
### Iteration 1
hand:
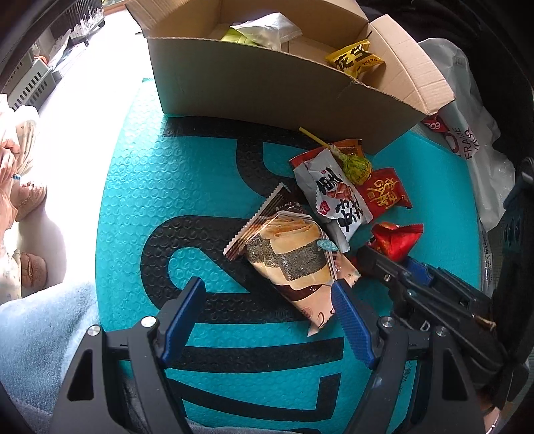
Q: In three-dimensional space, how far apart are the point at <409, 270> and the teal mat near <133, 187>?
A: approx. 244 mm

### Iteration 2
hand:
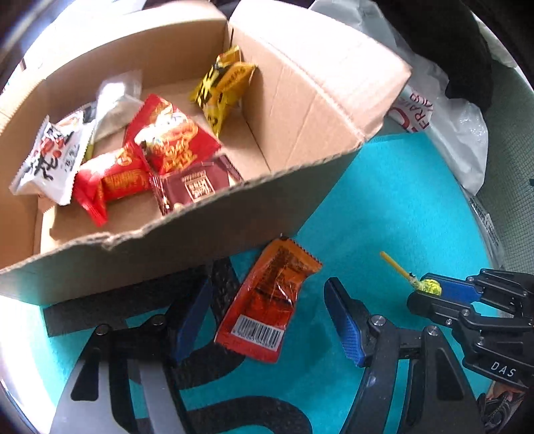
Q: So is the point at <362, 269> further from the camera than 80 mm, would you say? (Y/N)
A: Y
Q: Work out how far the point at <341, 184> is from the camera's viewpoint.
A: approx. 168 mm
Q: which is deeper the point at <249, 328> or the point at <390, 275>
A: the point at <390, 275>

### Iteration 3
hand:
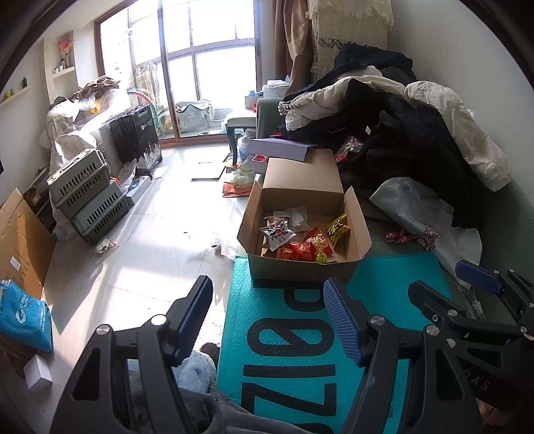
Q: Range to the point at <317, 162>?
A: approx. 636 mm
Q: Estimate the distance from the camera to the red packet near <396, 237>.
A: approx. 506 mm
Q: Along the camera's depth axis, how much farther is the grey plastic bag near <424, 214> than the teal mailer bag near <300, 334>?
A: approx. 119 mm
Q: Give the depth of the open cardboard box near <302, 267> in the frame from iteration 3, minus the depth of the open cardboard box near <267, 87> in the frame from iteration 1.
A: 276 mm
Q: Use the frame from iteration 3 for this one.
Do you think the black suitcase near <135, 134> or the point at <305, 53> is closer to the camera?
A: the point at <305, 53>
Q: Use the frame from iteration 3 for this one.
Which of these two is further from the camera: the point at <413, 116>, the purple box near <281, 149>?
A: the purple box near <281, 149>
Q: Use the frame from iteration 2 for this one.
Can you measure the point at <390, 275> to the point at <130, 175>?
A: approx. 208 mm
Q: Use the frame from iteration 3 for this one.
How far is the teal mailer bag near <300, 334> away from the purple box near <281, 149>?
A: approx. 566 mm
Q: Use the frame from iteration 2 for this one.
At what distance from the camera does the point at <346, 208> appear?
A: approx. 159 mm
